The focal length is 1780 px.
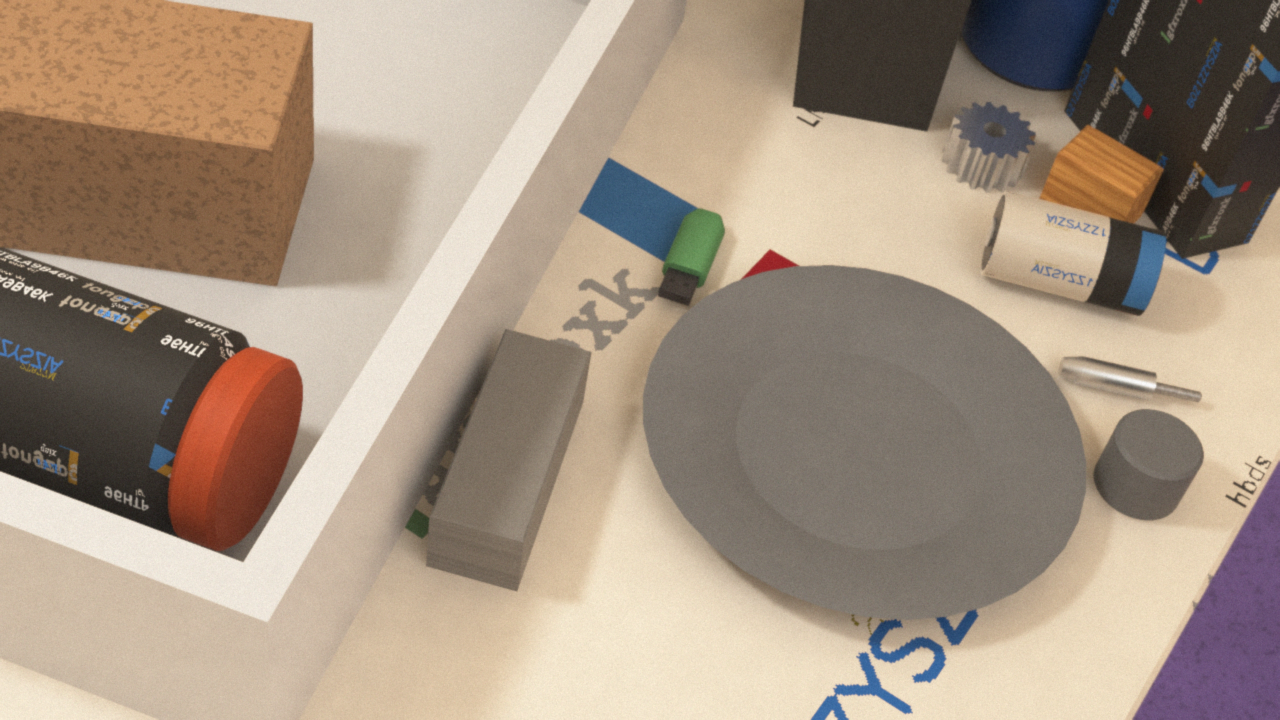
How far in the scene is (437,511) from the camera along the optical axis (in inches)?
21.29

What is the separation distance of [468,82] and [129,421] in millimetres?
253

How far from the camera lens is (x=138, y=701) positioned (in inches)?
20.10

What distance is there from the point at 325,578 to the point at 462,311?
0.10 metres

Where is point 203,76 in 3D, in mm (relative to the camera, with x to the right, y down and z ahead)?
(-146, -95, 594)

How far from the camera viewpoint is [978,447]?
61.8 centimetres

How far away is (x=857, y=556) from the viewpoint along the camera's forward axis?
0.58 m

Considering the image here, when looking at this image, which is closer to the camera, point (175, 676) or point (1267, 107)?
point (175, 676)

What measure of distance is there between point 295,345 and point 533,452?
0.338 feet

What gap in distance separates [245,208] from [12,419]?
11.9 centimetres

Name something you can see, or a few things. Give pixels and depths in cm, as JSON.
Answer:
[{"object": "plug", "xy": [1119, 379], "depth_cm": 64.1}]

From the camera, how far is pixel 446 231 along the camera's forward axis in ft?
2.15

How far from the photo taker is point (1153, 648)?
57.6 cm

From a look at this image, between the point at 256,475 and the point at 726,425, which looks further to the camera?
the point at 726,425

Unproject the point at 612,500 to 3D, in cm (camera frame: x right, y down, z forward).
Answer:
(-0.9, 4.6, 58.7)

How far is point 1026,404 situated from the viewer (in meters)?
0.62

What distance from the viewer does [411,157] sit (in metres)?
0.68

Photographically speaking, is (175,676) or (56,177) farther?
(56,177)
